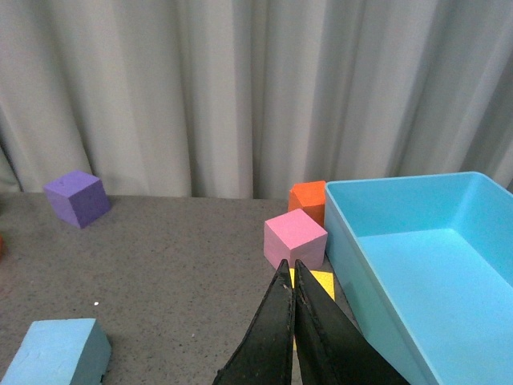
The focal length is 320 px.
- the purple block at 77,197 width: 8 centimetres
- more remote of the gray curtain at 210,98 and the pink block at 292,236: the gray curtain
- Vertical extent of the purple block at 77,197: 6 centimetres
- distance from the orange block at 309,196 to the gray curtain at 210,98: 21 centimetres
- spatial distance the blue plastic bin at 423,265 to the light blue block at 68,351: 42 centimetres
